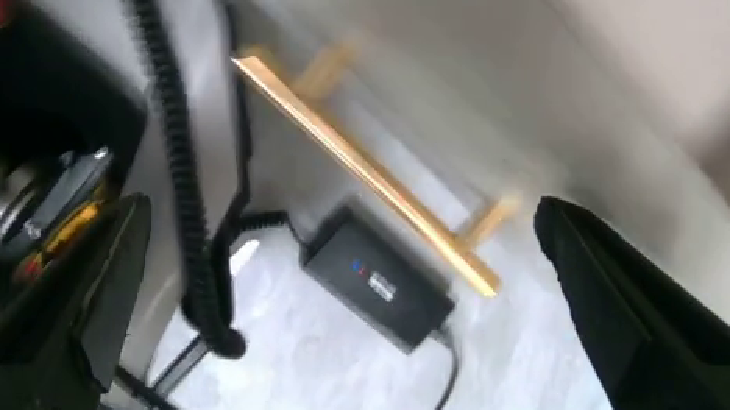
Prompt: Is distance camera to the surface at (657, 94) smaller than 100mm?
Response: no

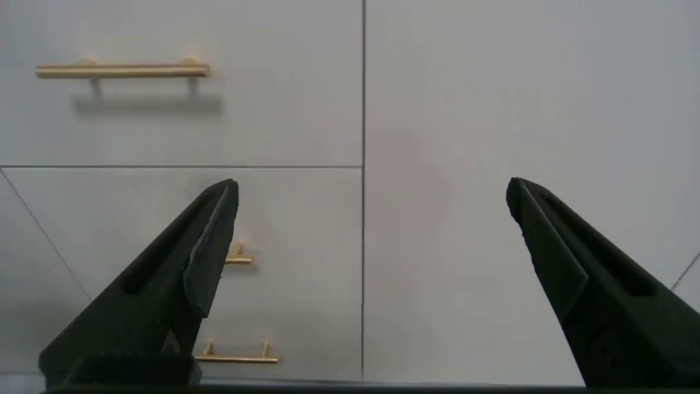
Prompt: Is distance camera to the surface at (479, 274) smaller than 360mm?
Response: no

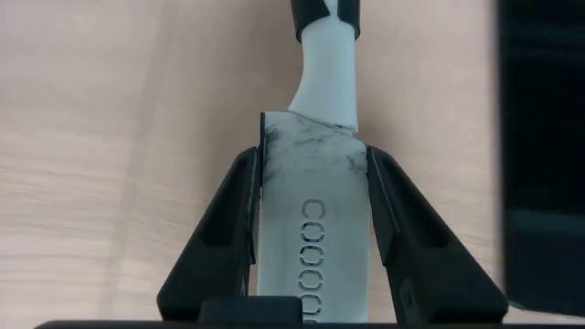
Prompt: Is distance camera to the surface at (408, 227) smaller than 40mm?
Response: no

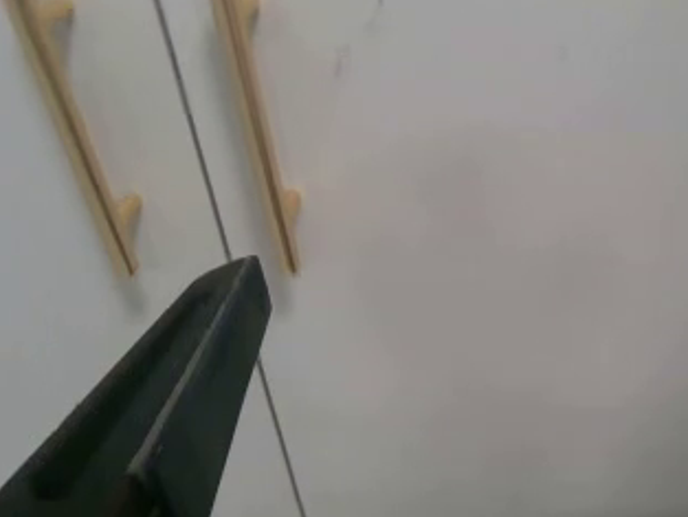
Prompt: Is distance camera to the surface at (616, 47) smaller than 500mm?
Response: yes

